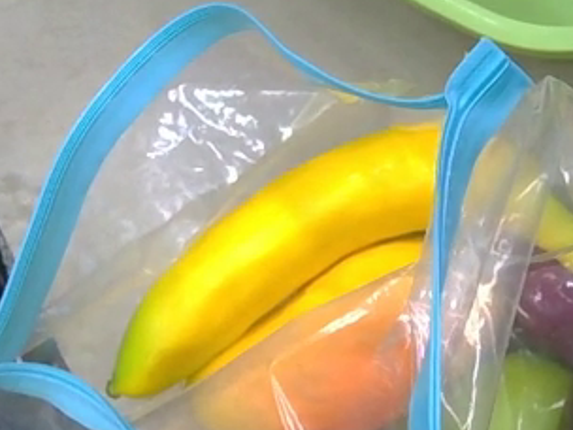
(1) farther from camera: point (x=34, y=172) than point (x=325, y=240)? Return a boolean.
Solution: true
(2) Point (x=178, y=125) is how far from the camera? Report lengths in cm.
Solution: 36.3 cm
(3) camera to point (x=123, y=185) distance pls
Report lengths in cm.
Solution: 37.3 cm
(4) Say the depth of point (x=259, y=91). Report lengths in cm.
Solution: 35.6 cm
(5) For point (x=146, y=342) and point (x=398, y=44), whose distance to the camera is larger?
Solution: point (x=398, y=44)
